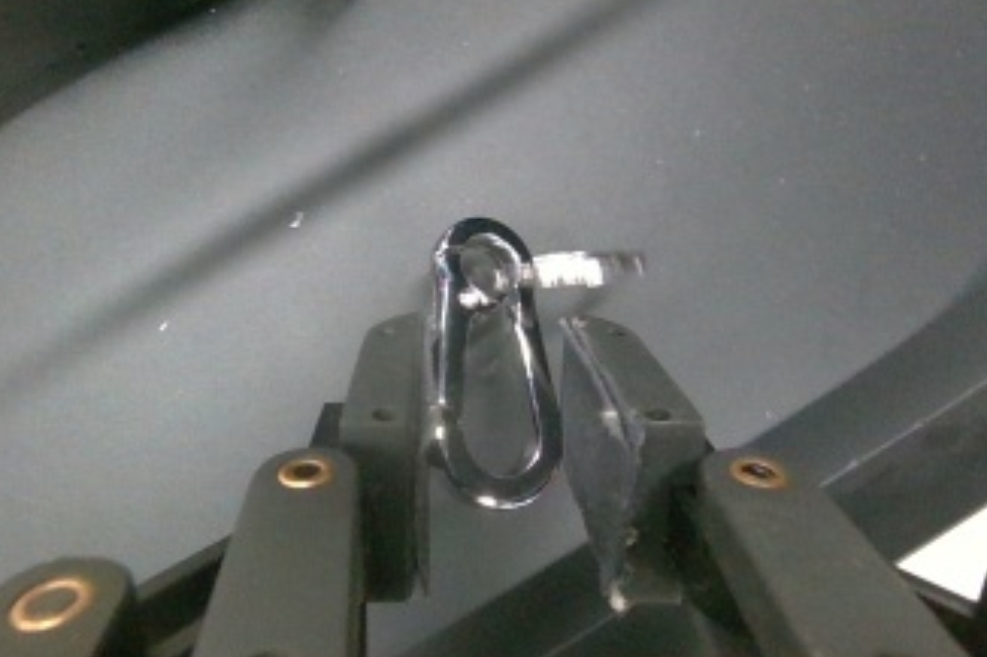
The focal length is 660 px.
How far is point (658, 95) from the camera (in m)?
0.135
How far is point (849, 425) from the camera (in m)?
0.136
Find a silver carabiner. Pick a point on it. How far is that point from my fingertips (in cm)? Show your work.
Where the fingertips would meet: at (489, 370), depth ≈ 11.4 cm
Silver carabiner: at (473, 289), depth ≈ 10.1 cm
Ahead = object depth - fingertip depth = 10.1 - 11.4 = -1.3 cm
Right of the fingertips ≈ -0.3 cm
Down from the fingertips ≈ -1.3 cm
Distance = sqrt(ahead^2 + right^2 + down^2) = sqrt((-1.3)^2 + (-0.3)^2 + (-1.3)^2) = 1.9 cm
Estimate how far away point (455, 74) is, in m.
0.133
